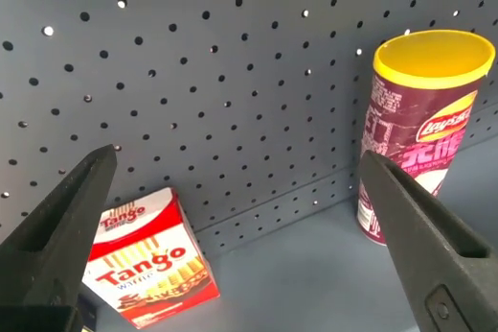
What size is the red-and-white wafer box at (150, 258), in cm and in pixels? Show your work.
Physical size: about 10.0 cm
Endpoints: (87, 284), (195, 240)
Size in the image = sqrt((195 - 87)^2 + (284 - 240)^2) = 117 px
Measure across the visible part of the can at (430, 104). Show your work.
Physical size: about 8.0 cm
Endpoints: (373, 82), (467, 119)
Size in the image = sqrt((467 - 373)^2 + (119 - 82)^2) = 101 px
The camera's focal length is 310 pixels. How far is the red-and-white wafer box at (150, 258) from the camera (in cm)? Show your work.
Distance = focal length * physical size / size in the image = 310 * 10.0 / 117 = 26.5 cm
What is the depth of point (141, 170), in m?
0.284
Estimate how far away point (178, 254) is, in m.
0.282
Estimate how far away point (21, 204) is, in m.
0.267
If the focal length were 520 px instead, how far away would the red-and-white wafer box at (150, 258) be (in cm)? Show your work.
Distance = focal length * physical size / size in the image = 520 * 10.0 / 117 = 44.4 cm
